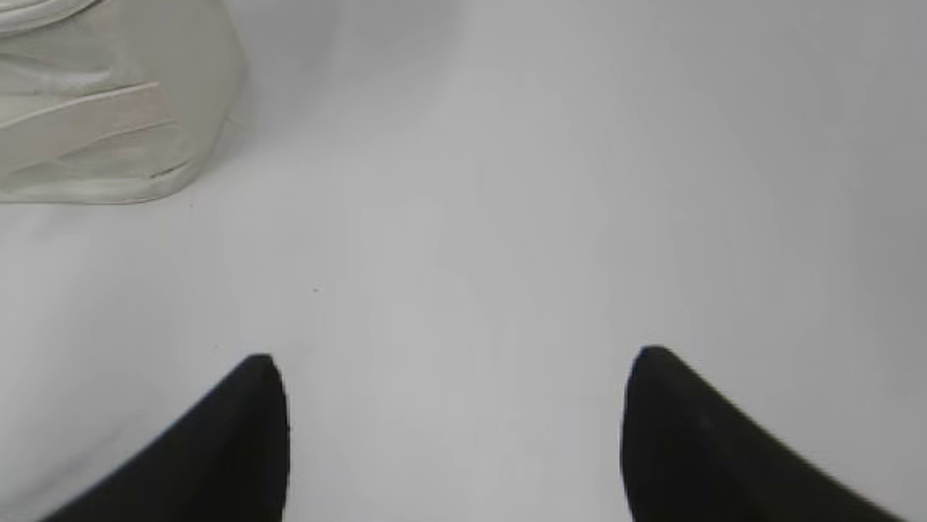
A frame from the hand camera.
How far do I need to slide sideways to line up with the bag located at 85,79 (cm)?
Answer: 16.1 centimeters to the left
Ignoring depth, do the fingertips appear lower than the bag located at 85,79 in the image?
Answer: Yes
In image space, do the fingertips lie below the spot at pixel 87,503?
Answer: No
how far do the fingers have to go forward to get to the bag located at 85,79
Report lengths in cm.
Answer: About 25.4 centimeters
